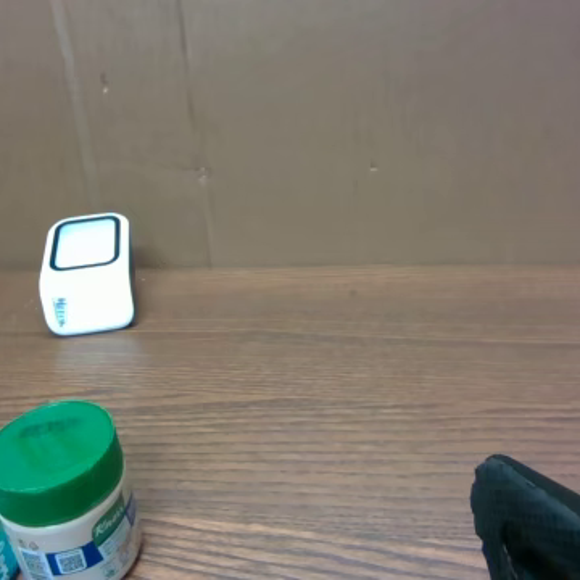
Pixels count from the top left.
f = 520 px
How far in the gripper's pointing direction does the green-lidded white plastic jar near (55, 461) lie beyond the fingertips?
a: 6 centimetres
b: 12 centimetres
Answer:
b
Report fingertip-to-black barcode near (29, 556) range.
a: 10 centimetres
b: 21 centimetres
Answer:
b
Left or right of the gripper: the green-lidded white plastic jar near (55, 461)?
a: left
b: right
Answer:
a
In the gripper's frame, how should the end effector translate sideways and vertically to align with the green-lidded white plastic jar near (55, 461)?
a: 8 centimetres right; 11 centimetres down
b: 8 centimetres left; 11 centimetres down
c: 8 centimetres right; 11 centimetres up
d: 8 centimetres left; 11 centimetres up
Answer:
b
